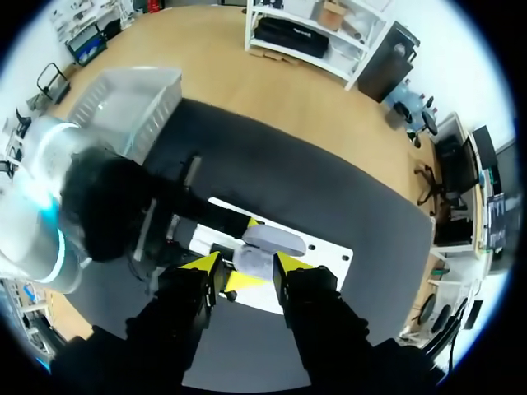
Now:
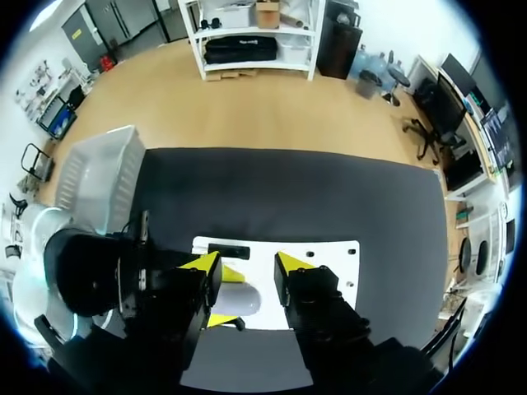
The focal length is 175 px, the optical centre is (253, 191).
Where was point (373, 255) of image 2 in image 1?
[361, 269]
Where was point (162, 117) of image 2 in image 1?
[193, 72]
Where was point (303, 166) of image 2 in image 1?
[328, 167]
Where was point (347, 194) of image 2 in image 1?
[356, 206]
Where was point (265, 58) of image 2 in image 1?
[312, 53]
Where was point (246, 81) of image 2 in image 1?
[286, 67]
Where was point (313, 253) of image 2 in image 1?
[314, 247]
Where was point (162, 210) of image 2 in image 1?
[184, 161]
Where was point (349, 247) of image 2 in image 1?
[344, 253]
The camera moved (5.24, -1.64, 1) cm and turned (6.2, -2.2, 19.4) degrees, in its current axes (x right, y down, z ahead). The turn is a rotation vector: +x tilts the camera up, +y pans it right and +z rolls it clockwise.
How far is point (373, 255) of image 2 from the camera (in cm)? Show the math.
Match in image 1: (361, 269)
Lens distortion: too large to triangulate
Depth by eye ≈ 26.2 cm
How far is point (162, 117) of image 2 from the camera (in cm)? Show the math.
Match in image 1: (193, 72)
Lens distortion: too large to triangulate
Depth by eye ≈ 140.3 cm
